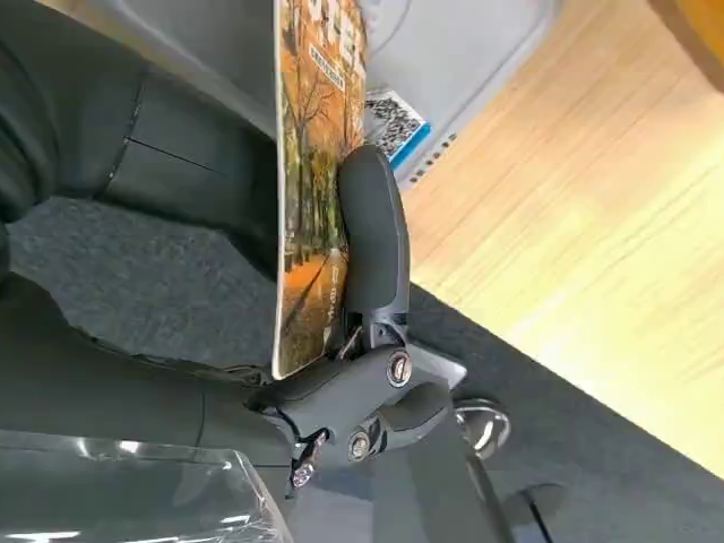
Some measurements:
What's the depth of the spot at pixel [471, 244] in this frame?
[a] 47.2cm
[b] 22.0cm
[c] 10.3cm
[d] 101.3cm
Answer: b
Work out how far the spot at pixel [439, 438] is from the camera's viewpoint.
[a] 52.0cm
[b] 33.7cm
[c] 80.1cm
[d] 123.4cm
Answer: d
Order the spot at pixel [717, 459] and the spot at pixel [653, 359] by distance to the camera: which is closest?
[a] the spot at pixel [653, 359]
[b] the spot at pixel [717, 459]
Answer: a
